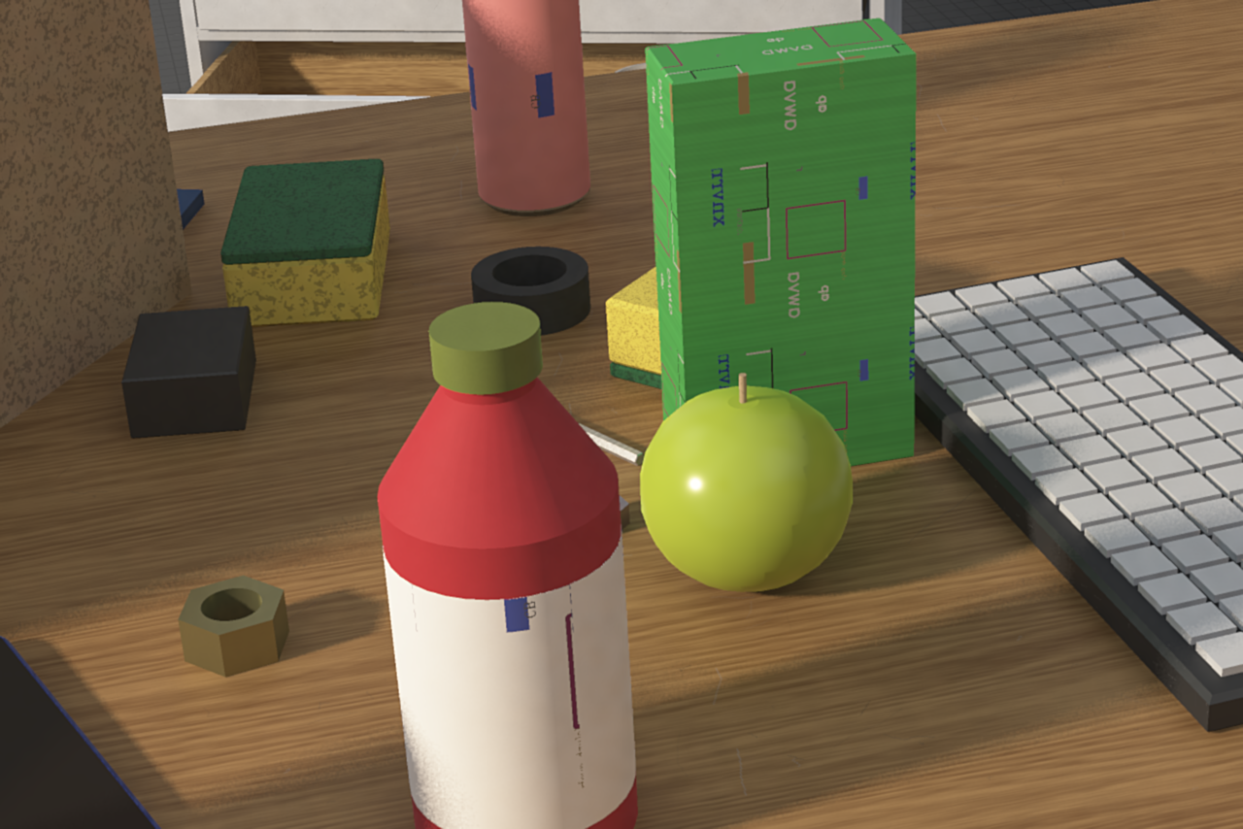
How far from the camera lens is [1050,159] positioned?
1.17 meters

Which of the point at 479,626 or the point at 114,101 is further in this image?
the point at 114,101

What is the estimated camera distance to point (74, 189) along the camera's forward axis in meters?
0.99

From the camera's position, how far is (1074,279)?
100.9cm

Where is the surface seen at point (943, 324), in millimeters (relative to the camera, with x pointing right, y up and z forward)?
(129, 36, 978)

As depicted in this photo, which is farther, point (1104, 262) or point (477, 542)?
point (1104, 262)

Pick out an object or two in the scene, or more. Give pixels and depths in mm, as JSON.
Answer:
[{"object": "bottle", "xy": [508, 594], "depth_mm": 661}, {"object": "keyboard", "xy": [1106, 453], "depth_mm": 879}]

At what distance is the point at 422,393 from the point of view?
3.231 ft

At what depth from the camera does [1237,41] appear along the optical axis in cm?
129.6

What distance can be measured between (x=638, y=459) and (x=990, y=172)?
317 millimetres

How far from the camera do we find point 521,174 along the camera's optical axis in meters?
1.12

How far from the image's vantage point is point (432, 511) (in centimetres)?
66.0

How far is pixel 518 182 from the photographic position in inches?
44.32

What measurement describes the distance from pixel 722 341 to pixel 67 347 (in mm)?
295

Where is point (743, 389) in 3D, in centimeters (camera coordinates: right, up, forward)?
(4.1, 0.8, 81.8)

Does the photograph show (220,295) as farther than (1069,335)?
Yes

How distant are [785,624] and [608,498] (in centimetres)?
16.7

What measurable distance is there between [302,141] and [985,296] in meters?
0.40
